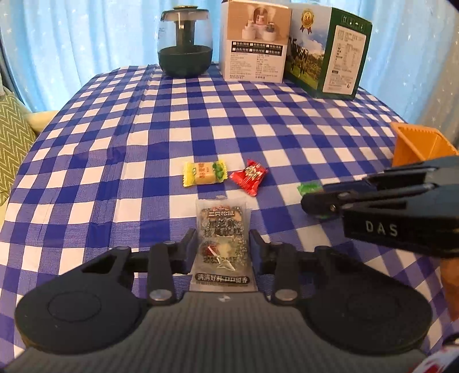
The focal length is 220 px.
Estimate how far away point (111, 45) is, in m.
0.63
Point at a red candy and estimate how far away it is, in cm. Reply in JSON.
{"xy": [249, 177], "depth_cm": 21.6}
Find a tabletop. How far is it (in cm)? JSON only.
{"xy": [86, 143], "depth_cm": 25.9}
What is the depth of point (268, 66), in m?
0.42
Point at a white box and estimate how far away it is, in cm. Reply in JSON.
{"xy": [255, 43], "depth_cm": 37.6}
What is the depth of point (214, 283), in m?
0.13
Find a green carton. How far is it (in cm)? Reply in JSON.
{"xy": [330, 52], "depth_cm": 32.7}
